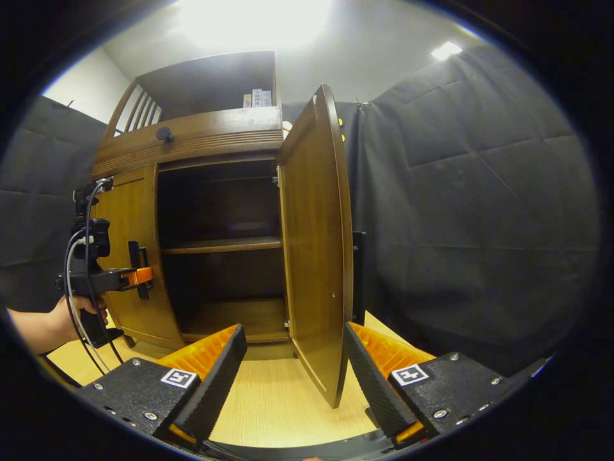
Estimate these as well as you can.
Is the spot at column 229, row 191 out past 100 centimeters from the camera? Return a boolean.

false

